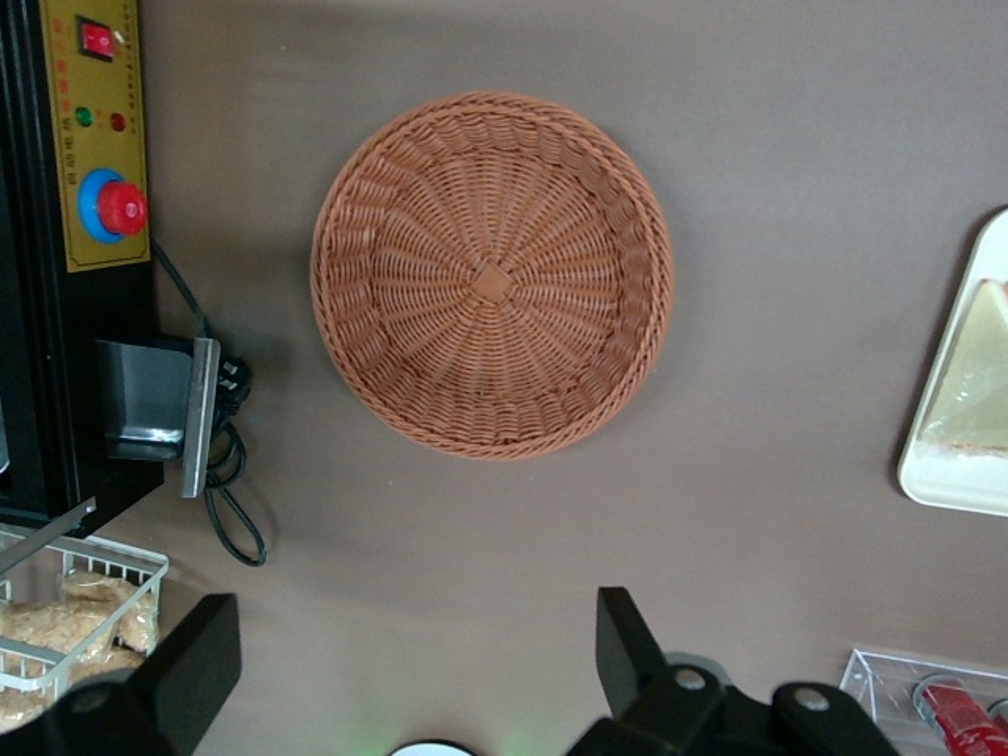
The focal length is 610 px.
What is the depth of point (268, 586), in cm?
67.5
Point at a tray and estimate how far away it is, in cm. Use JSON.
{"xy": [939, 476], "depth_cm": 55.3}
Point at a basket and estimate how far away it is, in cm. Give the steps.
Pixel: (492, 251)
Opposite edges: (492, 93), (492, 457)
Size in pixels = 457 - 93 = 364 px
True size ≈ 29.2 cm
Depth = focal length * true size / size in pixels = 610 * 29.2 / 364 = 48.9 cm
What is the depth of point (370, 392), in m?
0.536
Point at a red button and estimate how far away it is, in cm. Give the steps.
Pixel: (120, 200)
Opposite edges: (118, 232), (126, 183)
Size in pixels = sqrt((126 - 118)^2 + (232 - 183)^2) = 50 px
True size ≈ 4.0 cm
Depth = focal length * true size / size in pixels = 610 * 4.0 / 50 = 48.8 cm
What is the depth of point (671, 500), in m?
0.592
